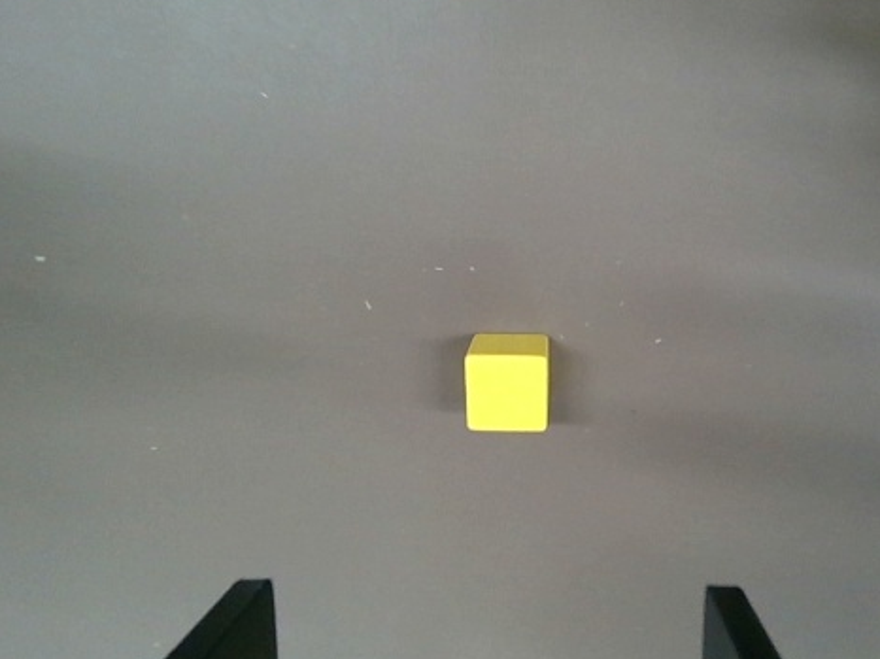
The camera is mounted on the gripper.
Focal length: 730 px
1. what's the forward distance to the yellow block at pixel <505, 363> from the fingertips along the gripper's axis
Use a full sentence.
For the fingertips to be even with the yellow block at pixel <505, 363>, the arm must advance 27.9 centimeters.
